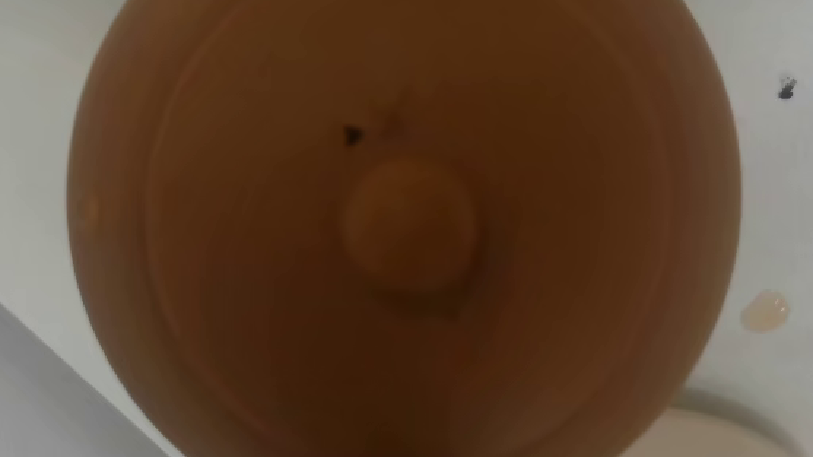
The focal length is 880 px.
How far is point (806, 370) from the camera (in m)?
0.234
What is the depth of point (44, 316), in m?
0.299
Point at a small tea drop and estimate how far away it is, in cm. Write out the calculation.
Pixel: (768, 311)
Opposite edges: (750, 330), (782, 298)
Span in the image = √((782 − 750)² + (330 − 298)²) = 45 px
True span ≈ 1.1 cm
Depth = focal length × true span / span in the image = 880 × 1.1 / 45 = 21.5 cm
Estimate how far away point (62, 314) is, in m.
0.297
